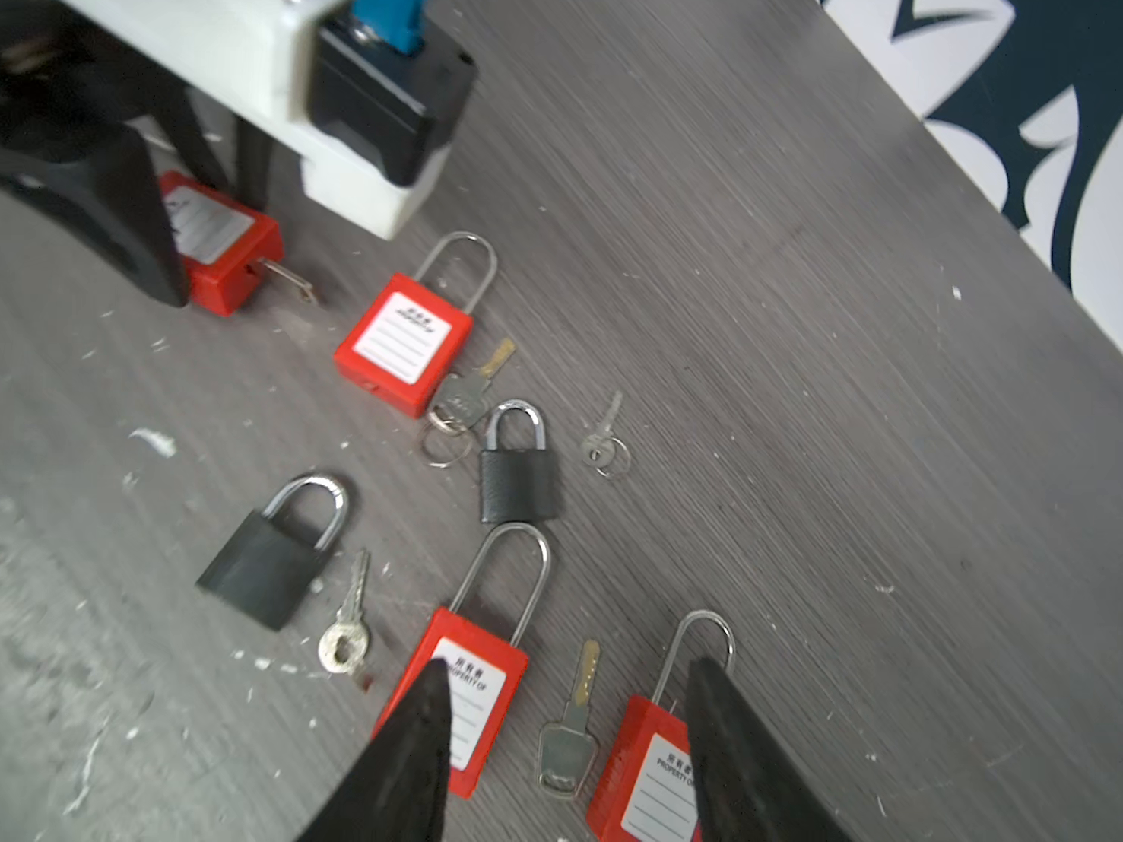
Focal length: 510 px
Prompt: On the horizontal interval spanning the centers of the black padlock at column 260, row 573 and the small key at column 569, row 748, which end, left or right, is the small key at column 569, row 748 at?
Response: Right.

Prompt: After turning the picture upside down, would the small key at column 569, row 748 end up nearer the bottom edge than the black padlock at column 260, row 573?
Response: No.

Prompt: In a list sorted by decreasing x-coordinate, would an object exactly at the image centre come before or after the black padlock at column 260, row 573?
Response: Before.

